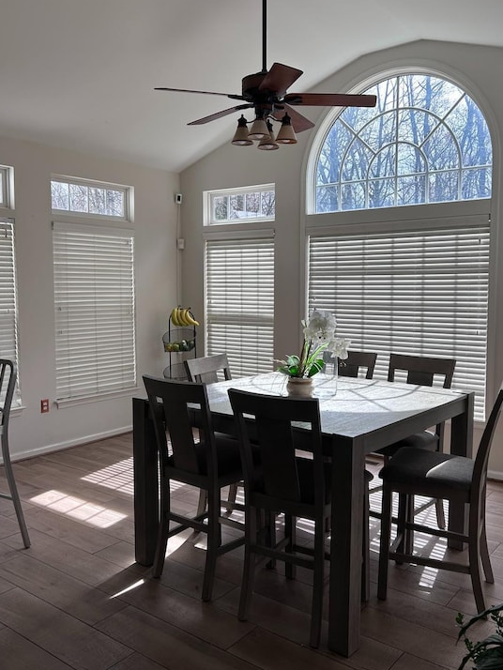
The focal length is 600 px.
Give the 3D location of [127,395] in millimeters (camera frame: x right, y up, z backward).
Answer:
(-1223, -594, -5923)

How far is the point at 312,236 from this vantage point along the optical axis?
5.33 meters

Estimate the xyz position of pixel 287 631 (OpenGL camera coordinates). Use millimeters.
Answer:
(157, -1279, -2593)

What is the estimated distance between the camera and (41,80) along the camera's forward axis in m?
4.27

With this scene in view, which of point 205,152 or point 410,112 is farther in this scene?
point 205,152

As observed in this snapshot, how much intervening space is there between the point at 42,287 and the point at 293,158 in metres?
2.48

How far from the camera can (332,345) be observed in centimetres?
325

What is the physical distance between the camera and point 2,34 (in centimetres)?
373

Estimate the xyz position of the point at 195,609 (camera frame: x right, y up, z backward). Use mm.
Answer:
(-255, -1257, -2768)

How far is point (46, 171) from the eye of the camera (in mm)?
5083

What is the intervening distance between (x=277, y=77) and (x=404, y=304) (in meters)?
2.57

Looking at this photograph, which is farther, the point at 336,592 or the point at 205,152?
the point at 205,152

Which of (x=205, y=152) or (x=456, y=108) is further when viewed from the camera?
(x=205, y=152)

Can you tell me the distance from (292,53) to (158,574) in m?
3.85

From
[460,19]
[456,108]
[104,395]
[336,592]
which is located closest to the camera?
[336,592]

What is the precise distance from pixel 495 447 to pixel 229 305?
9.38 feet

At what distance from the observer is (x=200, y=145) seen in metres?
5.86

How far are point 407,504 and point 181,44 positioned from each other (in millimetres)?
3442

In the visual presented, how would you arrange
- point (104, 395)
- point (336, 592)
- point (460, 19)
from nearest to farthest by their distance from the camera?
point (336, 592), point (460, 19), point (104, 395)

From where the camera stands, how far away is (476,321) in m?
4.51

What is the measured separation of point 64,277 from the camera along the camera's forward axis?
5283 mm

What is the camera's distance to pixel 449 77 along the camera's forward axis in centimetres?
450

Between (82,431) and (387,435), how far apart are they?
11.9 feet
